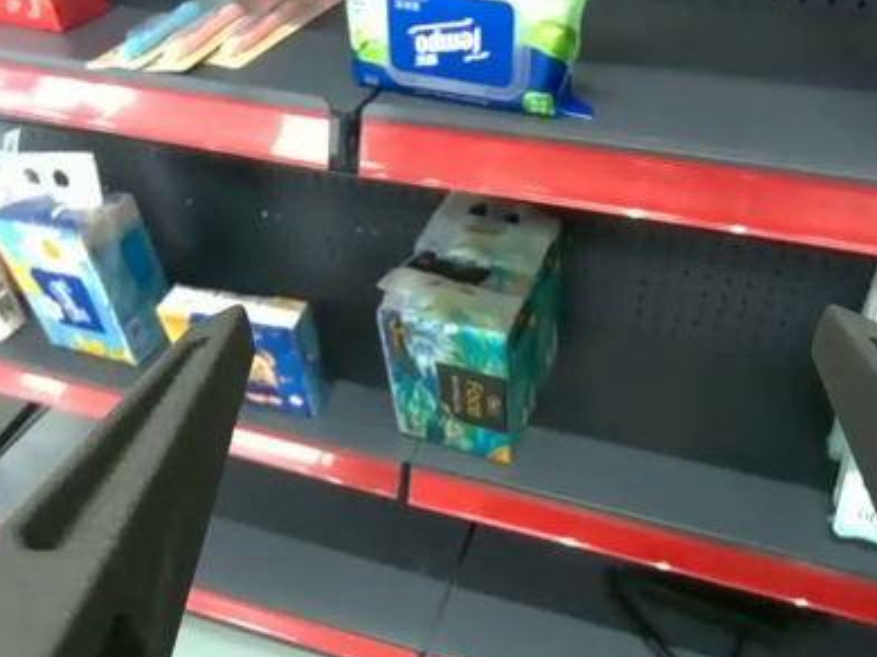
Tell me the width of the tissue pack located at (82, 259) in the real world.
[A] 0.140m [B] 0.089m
[A] 0.140m
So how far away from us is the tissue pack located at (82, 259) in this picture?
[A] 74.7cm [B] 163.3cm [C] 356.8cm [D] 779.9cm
[A] 74.7cm
